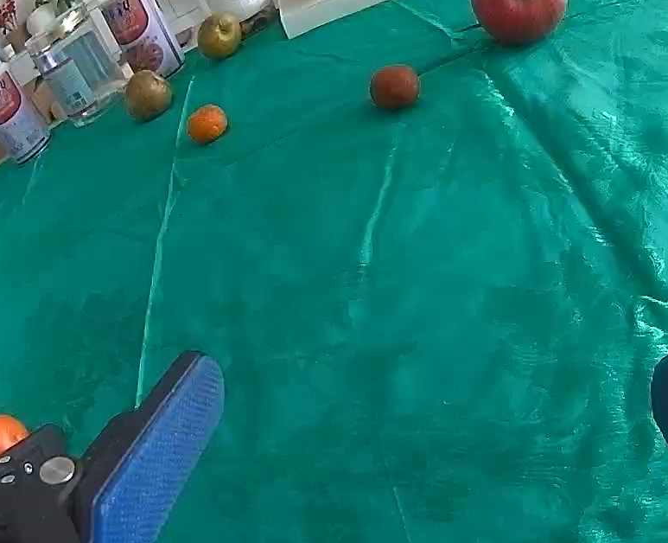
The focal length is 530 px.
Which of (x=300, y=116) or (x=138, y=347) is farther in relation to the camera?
(x=300, y=116)

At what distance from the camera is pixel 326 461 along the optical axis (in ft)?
0.637

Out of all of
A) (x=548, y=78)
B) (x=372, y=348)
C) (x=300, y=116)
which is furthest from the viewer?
(x=300, y=116)

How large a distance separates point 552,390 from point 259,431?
118 millimetres

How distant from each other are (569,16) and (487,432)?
1.047 feet

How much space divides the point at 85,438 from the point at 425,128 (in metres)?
0.263

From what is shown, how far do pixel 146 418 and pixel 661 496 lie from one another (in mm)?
147

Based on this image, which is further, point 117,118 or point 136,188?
point 117,118

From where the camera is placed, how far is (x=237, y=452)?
0.212 meters

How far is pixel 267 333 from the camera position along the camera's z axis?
25.0cm

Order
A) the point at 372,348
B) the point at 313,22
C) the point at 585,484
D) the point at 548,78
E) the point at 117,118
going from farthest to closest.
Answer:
1. the point at 117,118
2. the point at 313,22
3. the point at 548,78
4. the point at 372,348
5. the point at 585,484

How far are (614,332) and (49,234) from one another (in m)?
0.437

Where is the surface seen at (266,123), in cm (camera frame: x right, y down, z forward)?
(-5.3, -11.0, 39.2)

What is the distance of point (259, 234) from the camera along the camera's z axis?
303mm

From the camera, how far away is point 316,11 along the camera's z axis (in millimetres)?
487

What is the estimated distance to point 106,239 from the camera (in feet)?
1.226

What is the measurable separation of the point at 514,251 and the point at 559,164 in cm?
5.9

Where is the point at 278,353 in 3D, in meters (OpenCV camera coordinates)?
(-0.026, 0.037, 0.239)

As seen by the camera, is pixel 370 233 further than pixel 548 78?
No

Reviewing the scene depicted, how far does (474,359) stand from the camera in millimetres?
197

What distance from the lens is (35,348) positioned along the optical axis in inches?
12.68

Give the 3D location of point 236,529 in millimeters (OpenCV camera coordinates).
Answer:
(-42, 101, 189)

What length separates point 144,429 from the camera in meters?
0.089
